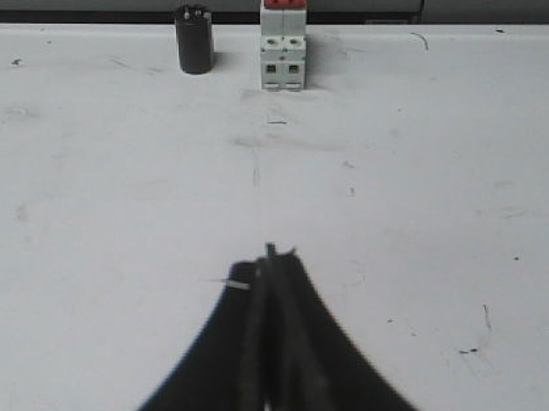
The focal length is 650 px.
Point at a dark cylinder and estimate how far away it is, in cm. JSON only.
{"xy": [192, 19], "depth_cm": 50.6}
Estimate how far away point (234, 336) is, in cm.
8.5
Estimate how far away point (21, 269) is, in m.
0.399
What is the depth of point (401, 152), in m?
0.465
